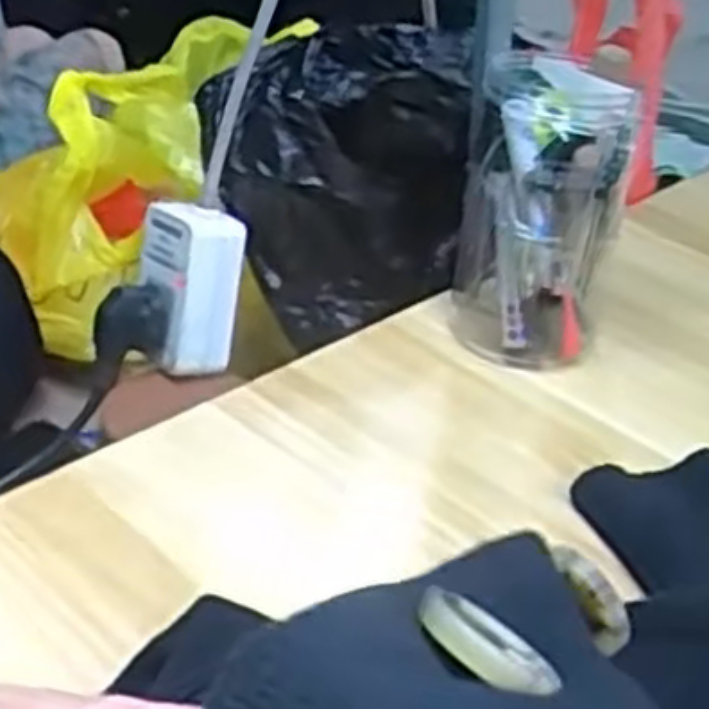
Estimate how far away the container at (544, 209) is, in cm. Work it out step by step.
Edges: (569, 56), (510, 365)
Real span ≈ 17.1 cm
Span in pixels = √((569 − 510)² + (365 − 56)²) = 315 px
Focal length ≈ 1200 px
Distance from the camera = focal length × real span / span in pixels = 1200 × 17.1 / 315 = 65.1 cm
